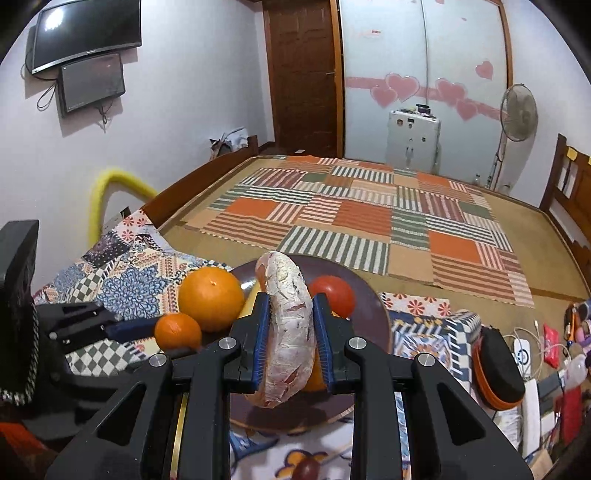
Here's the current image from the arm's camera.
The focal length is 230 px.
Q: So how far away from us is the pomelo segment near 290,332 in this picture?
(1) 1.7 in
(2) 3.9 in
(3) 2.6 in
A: 2
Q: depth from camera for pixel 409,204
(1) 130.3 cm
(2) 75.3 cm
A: 2
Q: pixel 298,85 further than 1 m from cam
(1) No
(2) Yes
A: 2
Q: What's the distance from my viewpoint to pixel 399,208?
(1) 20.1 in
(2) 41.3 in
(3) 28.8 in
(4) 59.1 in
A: 3
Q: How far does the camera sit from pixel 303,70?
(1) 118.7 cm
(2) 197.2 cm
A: 2
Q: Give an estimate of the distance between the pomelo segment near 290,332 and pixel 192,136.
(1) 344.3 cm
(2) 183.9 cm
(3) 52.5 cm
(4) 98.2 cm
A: 2
